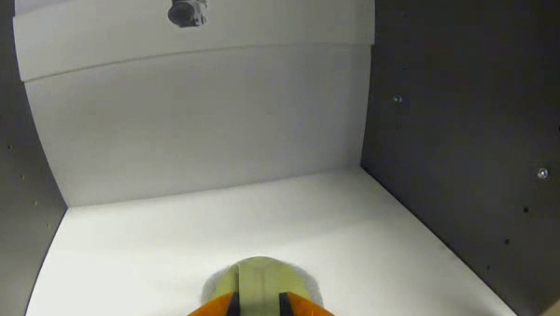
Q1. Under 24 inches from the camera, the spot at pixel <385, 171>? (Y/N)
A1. Y.

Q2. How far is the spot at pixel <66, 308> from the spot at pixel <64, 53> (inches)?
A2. 10.1

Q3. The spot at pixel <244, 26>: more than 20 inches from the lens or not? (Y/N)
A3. N.

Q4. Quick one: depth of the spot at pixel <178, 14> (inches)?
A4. 9.2

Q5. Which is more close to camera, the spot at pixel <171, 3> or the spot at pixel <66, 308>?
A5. spot at pixel <66, 308>

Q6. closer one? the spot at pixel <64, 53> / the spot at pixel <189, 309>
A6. spot at pixel <189, 309>

